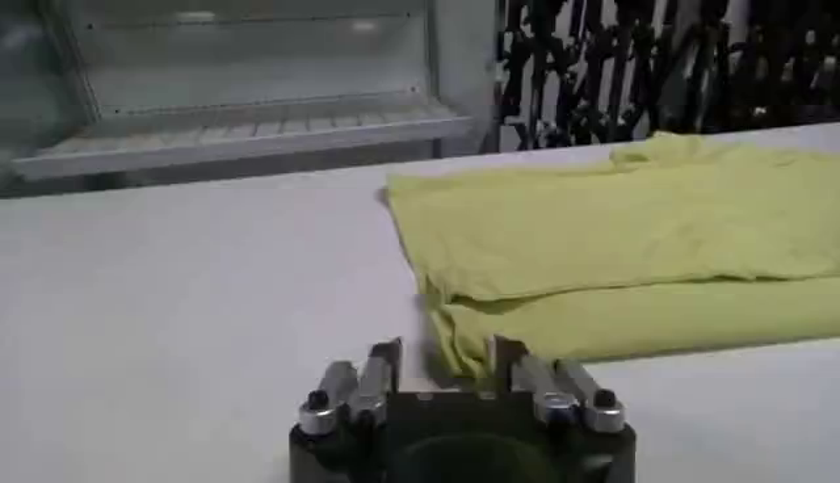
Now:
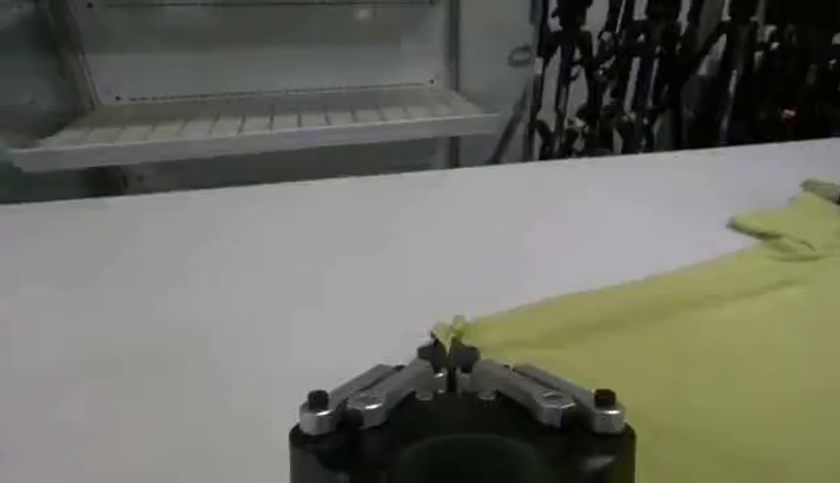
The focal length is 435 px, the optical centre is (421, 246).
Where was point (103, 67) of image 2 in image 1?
[102, 82]
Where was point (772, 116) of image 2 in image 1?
[745, 113]
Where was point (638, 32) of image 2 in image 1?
[609, 36]
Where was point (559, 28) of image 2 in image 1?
[531, 35]
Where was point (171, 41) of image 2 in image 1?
[165, 57]
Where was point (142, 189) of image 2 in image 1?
hidden
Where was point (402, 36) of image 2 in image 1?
[383, 46]
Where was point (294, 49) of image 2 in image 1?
[281, 61]
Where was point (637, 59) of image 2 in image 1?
[610, 63]
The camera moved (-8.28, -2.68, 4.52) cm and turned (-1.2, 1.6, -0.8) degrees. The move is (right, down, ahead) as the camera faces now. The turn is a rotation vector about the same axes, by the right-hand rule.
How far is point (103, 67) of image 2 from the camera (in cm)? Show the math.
Same point in image 1: (102, 82)
Lens distortion: small
Corrected for the turn = (102, 82) rotated by (1.2, -1.6, 0.8) degrees = (83, 63)
Parallax in x = 83 − 103 = -20 px
Pixels from centre = 83 − 421 = -338 px
Depth = (focal length × move right − pixels from centre × move ahead) / parallax = (435 × (-8.28) − (-338) × 4.52) / (-20) = (-3601.8 − (-1527.76)) / (-20) = -2074.04 / (-20) = 103.7 cm
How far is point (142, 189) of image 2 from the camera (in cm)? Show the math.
Same point in image 1: hidden, so can't triangulate
Depth ≈ 113.9 cm
